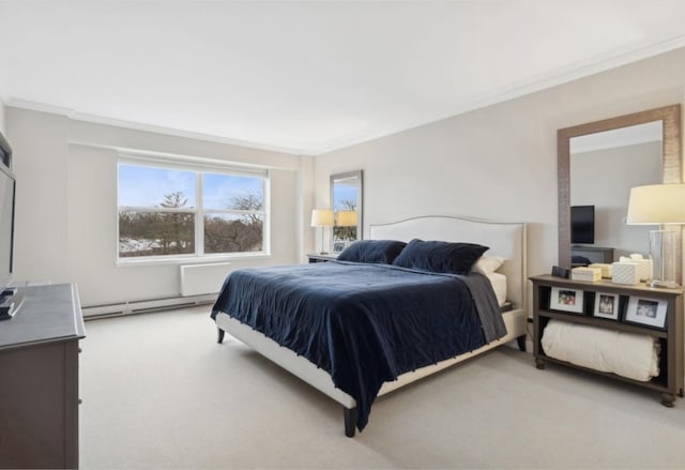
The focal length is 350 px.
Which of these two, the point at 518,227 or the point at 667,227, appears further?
the point at 518,227

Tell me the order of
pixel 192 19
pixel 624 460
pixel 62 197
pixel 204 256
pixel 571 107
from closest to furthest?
pixel 624 460, pixel 192 19, pixel 571 107, pixel 62 197, pixel 204 256

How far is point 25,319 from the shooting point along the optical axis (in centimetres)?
136

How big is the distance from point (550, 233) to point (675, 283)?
0.90 m

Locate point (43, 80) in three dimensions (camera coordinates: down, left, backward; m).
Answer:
(-1.36, 2.63, -3.08)

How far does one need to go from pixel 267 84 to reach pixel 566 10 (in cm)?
229

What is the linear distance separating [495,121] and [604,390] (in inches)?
97.1

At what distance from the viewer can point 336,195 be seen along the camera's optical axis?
18.0 ft

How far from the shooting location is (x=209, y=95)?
3.42m

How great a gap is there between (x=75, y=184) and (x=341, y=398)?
416 centimetres

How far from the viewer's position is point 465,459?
171 cm

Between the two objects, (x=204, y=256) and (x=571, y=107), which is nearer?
(x=571, y=107)

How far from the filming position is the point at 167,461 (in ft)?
5.59

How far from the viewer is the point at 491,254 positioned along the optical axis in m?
3.41

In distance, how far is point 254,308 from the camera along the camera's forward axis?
9.21ft

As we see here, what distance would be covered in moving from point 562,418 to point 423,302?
1.03m

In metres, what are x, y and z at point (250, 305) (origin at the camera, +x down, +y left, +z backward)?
(0.58, 0.75, -2.87)

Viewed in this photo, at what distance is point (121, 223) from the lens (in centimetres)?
458

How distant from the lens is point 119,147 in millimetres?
4305

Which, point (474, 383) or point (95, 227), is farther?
point (95, 227)

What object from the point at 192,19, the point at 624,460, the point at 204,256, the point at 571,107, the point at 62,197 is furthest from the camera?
the point at 204,256

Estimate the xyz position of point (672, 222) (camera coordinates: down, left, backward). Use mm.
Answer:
(-80, -2062, -2186)

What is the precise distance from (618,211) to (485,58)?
157 cm
